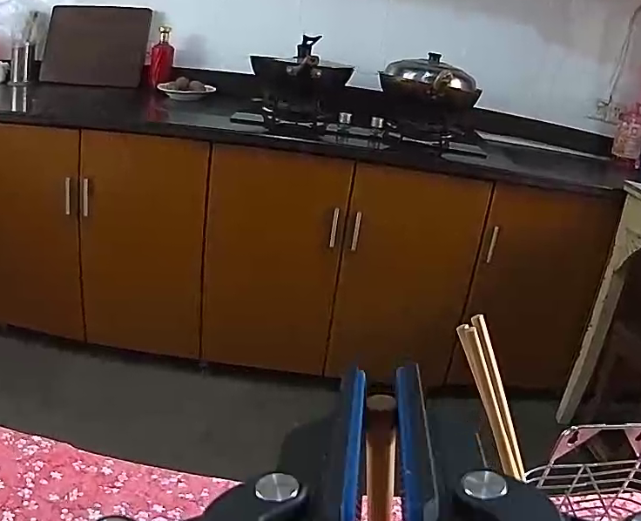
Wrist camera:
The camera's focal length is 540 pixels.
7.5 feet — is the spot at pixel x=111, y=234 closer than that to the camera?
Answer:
yes
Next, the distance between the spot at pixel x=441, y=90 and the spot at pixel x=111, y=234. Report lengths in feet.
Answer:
3.3
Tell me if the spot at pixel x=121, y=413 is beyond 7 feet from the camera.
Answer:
no
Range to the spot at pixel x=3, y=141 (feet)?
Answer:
4.3
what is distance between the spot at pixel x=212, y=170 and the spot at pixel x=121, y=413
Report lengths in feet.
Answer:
2.3
